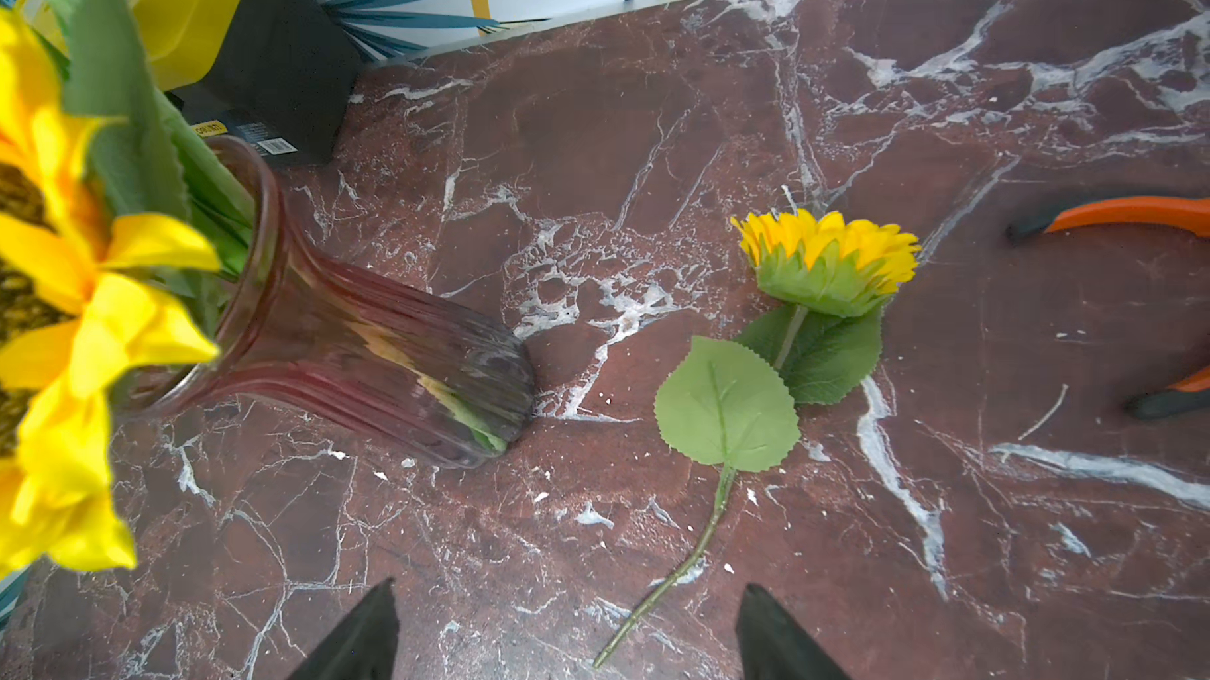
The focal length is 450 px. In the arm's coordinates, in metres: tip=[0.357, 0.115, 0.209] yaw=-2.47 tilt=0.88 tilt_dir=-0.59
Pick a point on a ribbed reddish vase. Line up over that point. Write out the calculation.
Ribbed reddish vase: pixel (337, 343)
Where the gripper would land: (677, 560)
Offset right in the image ~ -0.115 m
Offset up in the image ~ 0.084 m
Image right, in the arm's axes = (cos(yaw), sin(yaw)) = (cos(-2.47), sin(-2.47)) = (-0.783, -0.622)
Image up, in the arm's axes = (-sin(yaw), cos(yaw)) = (0.622, -0.783)
Move = offset right * image right + offset up * image up = -0.115 * (-0.783, -0.622) + 0.084 * (0.622, -0.783) = (0.142, 0.006) m
Target = tip + move = (0.357, 0.115) + (0.142, 0.006) = (0.499, 0.121) m
Length of the move = sqrt(0.142**2 + 0.006**2) = 0.142 m
Already lined up (within 0.02 m)? 0.142 >= 0.02, so no
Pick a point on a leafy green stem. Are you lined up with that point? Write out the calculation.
Leafy green stem: pixel (647, 605)
Where the gripper would land: (677, 560)
Offset right in the image ~ -0.018 m
Offset up in the image ~ -0.023 m
Image right, in the arm's axes = (cos(yaw), sin(yaw)) = (cos(-2.47), sin(-2.47)) = (-0.783, -0.622)
Image up, in the arm's axes = (-sin(yaw), cos(yaw)) = (0.622, -0.783)
Move = offset right * image right + offset up * image up = -0.018 * (-0.783, -0.622) + (-0.023) * (0.622, -0.783) = (0.000, 0.029) m
Target = tip + move = (0.357, 0.115) + (0.000, 0.029) = (0.357, 0.144) m
Length of the move = sqrt(0.000**2 + 0.029**2) = 0.029 m
Lined up (within 0.02 m)? 0.029 >= 0.02, so no
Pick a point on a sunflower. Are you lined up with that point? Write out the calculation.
Sunflower: pixel (832, 266)
Where the gripper would land: (677, 560)
Offset right in the image ~ 0.095 m
Offset up in the image ~ 0.133 m
Image right, in the arm's axes = (cos(yaw), sin(yaw)) = (cos(-2.47), sin(-2.47)) = (-0.783, -0.622)
Image up, in the arm's axes = (-sin(yaw), cos(yaw)) = (0.622, -0.783)
Move = offset right * image right + offset up * image up = 0.095 * (-0.783, -0.622) + 0.133 * (0.622, -0.783) = (0.008, -0.163) m
Target = tip + move = (0.357, 0.115) + (0.008, -0.163) = (0.365, -0.048) m
Length of the move = sqrt(0.008**2 + (-0.163)**2) = 0.163 m
Lined up (within 0.02 m)? 0.163 >= 0.02, so no
